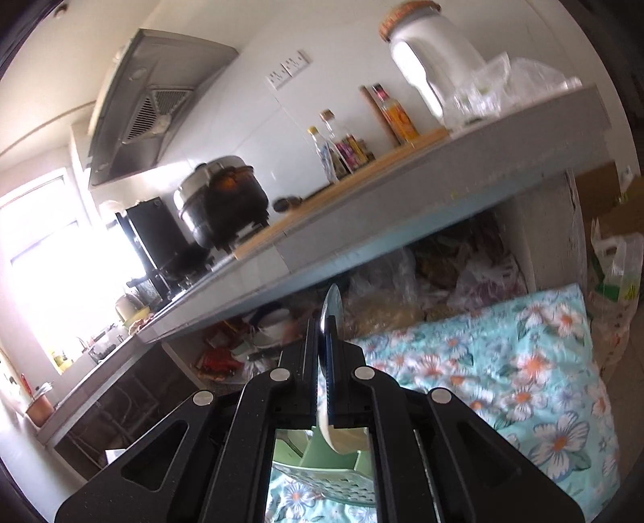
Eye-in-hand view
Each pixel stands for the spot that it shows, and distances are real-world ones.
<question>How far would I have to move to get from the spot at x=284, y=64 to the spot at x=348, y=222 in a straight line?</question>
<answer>About 83.7 cm, straight-line.</answer>
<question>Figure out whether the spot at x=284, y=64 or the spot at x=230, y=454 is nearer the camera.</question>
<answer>That would be the spot at x=230, y=454.</answer>
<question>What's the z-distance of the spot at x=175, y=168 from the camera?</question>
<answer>I'd estimate 115.7 cm.</answer>
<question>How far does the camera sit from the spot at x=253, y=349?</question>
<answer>It's roughly 95.5 cm from the lens.</answer>
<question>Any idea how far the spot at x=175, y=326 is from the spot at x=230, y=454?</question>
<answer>I'd say 82.6 cm.</answer>
